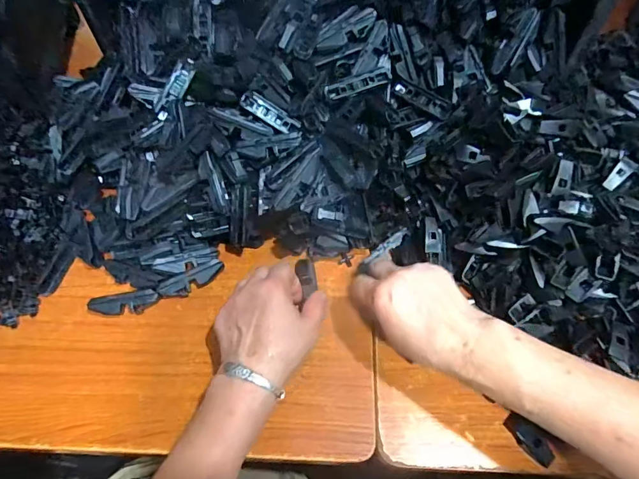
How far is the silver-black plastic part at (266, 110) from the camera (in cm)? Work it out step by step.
Edges: (242, 95), (298, 131)
Real span ≈ 7.4 cm
Span in pixels = sqrt((298 - 242)^2 + (131 - 95)^2) = 67 px
Focal length ≈ 410 px
Distance = focal length * real span / span in pixels = 410 * 7.4 / 67 = 45.3 cm
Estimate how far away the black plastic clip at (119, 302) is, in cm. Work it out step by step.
Edges: (87, 309), (160, 297)
Real span ≈ 8.0 cm
Span in pixels = sqrt((160 - 87)^2 + (309 - 297)^2) = 74 px
Distance = focal length * real span / span in pixels = 410 * 8.0 / 74 = 44.3 cm
